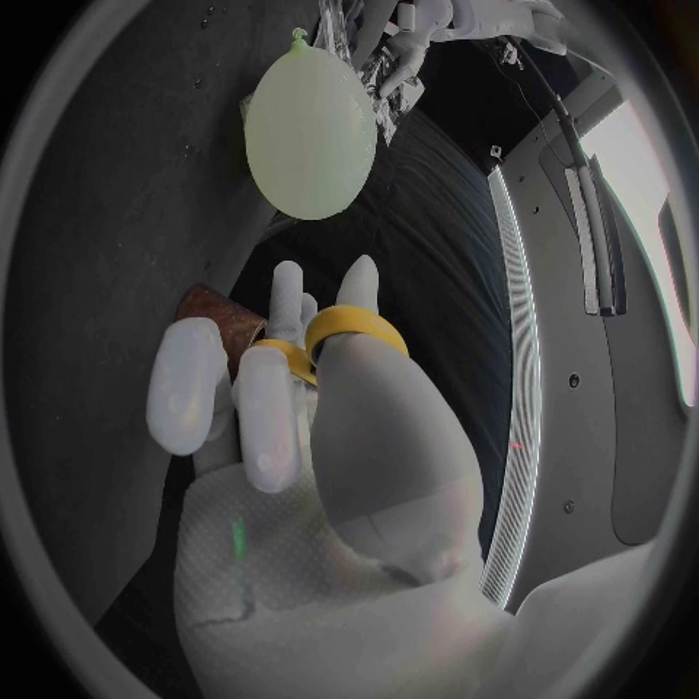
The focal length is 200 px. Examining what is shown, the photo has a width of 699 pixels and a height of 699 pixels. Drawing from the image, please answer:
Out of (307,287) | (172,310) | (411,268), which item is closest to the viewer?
(172,310)

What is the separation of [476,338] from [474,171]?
2032 mm

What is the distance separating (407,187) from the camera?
108.0 cm

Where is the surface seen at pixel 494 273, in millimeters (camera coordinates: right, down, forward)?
(1270, -516, 1332)

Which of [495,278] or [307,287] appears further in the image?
[495,278]

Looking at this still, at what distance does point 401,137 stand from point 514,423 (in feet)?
6.525

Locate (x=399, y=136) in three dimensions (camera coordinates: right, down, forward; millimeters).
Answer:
(462, -1422, 1234)

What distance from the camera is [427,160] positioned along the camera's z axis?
129.7cm

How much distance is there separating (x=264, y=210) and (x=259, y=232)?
1.51 inches

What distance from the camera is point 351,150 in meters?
0.164

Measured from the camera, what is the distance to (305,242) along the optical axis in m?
0.734

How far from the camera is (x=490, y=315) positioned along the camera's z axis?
1.184 metres

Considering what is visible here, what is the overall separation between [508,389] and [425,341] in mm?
888

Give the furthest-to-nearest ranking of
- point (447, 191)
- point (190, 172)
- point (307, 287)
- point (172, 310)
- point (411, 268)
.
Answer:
point (447, 191) → point (411, 268) → point (307, 287) → point (172, 310) → point (190, 172)

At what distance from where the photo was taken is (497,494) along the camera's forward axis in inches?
37.28

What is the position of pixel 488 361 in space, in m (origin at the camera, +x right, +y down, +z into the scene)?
(0.950, 0.067, 1.092)

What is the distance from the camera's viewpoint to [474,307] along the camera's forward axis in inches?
43.96

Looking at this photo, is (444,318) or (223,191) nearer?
(223,191)

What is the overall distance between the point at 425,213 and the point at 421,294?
531 millimetres

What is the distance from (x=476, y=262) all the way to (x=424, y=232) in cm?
55.9

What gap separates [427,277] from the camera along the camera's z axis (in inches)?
38.59

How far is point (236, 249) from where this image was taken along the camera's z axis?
29.4 centimetres

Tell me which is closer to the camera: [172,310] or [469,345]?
[172,310]
